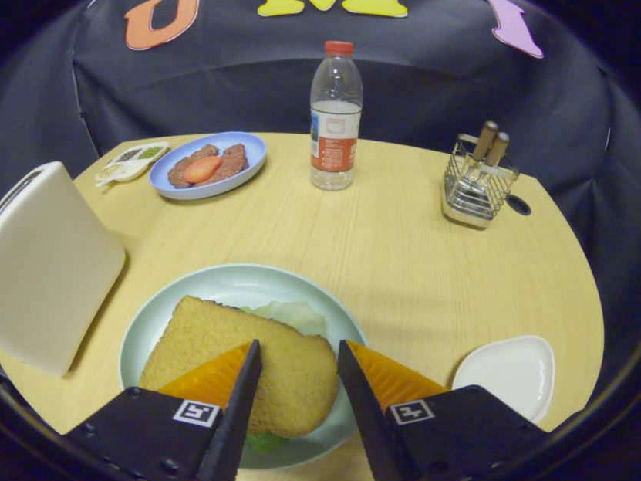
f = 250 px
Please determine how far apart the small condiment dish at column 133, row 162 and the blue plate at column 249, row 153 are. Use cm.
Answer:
Roughly 26.8 cm
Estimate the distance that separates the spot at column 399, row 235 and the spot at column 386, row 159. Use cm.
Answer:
Roughly 23.0 cm
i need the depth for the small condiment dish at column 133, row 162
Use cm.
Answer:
Roughly 39.1 cm
